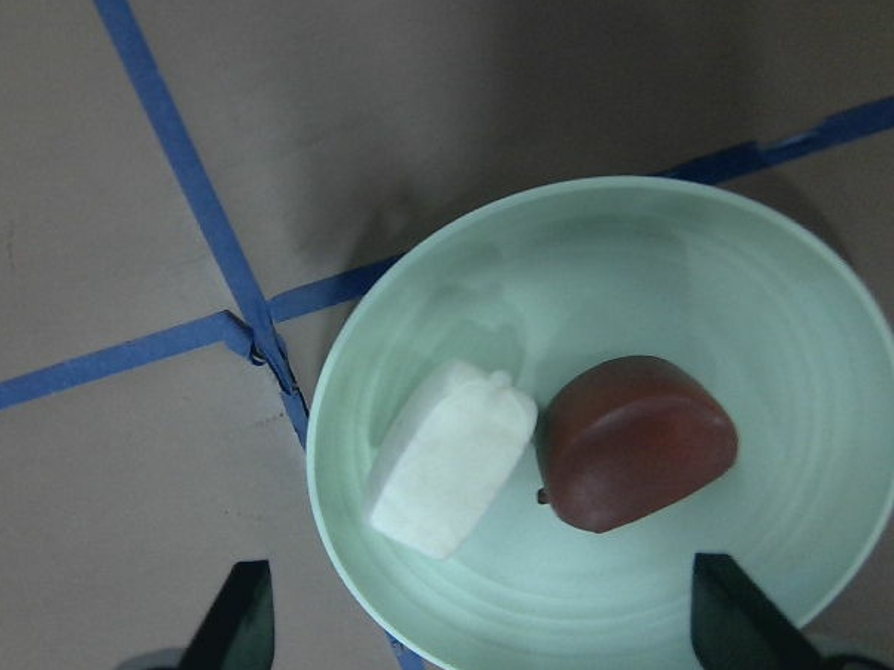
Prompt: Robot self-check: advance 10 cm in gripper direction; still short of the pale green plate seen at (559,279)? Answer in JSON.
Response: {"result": false}

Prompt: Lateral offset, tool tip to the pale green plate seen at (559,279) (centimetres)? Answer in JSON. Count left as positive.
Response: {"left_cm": -3.2}

